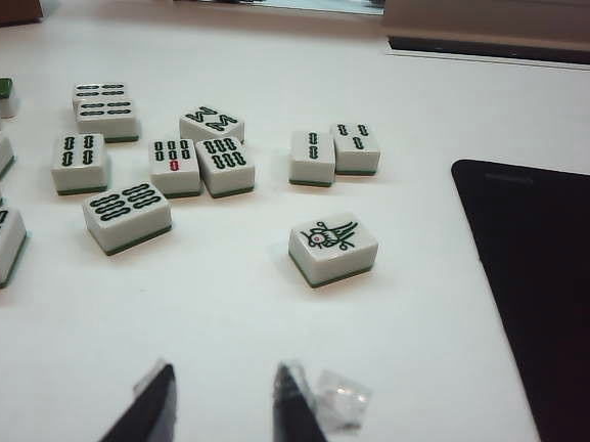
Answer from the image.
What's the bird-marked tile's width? 49 millimeters
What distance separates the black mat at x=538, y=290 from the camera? 273 millimeters
